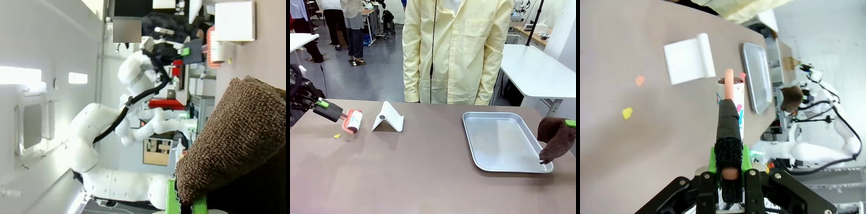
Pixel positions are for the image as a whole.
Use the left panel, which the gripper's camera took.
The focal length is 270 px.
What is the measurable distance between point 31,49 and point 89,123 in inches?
97.67

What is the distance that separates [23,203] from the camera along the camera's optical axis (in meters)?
2.892

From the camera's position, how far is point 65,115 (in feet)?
14.126

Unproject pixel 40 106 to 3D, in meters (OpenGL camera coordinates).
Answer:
(-1.331, 0.016, -3.399)

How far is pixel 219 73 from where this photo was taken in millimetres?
1039

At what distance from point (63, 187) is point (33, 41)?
2395 mm

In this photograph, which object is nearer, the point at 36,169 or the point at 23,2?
the point at 23,2

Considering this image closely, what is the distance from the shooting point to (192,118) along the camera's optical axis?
259.5 cm

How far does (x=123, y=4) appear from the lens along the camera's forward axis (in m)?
6.413

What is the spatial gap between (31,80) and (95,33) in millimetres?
2937

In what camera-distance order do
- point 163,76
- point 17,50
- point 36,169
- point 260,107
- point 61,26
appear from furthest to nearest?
point 61,26 > point 36,169 > point 17,50 > point 163,76 > point 260,107

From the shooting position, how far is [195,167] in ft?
0.374

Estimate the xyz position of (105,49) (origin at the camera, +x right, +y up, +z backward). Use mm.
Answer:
(-833, 1296, -6077)

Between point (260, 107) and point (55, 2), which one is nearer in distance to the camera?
point (260, 107)

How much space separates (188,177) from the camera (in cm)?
11.6

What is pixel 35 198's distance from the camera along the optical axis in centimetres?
322.6

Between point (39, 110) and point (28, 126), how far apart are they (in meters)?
0.354
